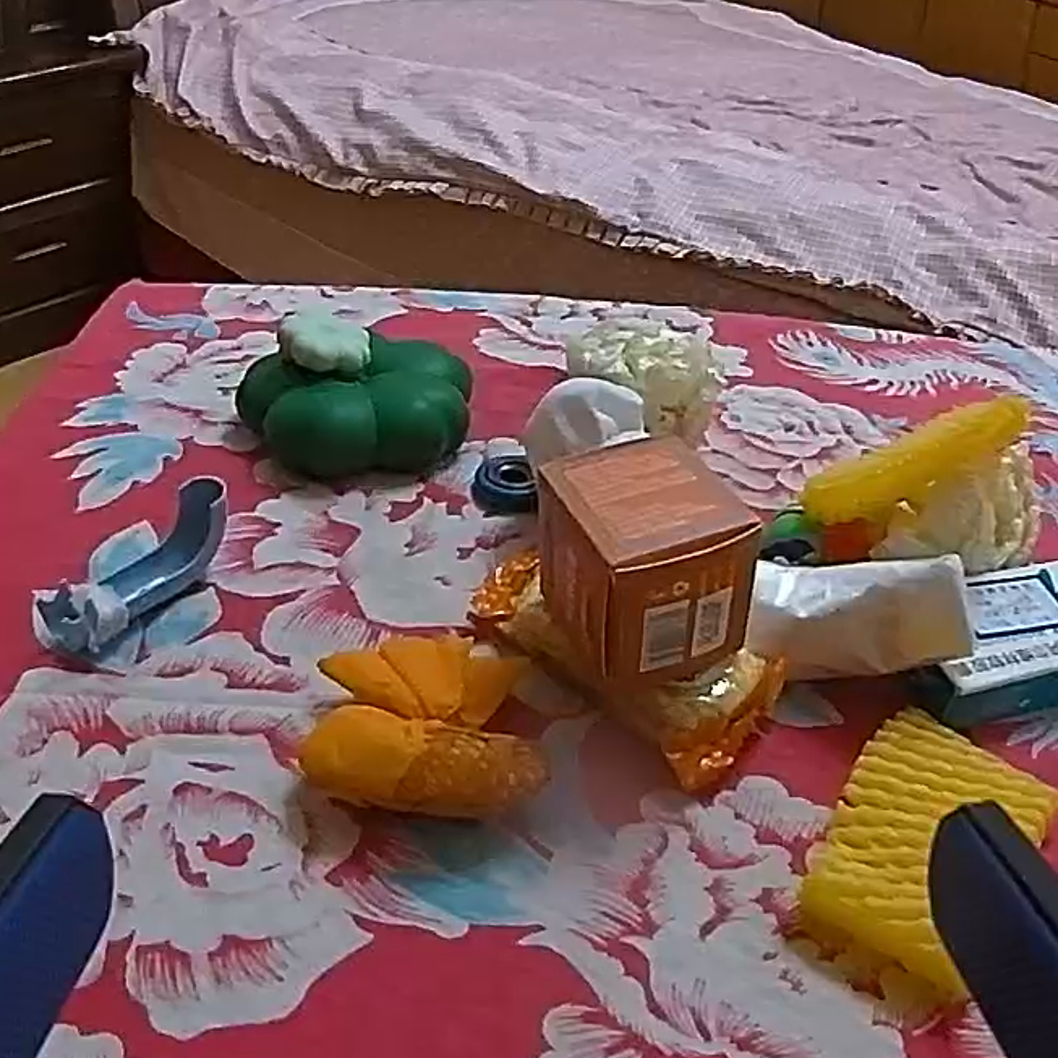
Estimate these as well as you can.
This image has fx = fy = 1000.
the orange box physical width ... 5.8 cm
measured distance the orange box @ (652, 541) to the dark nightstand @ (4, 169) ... 159.7 cm
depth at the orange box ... 24.4 cm
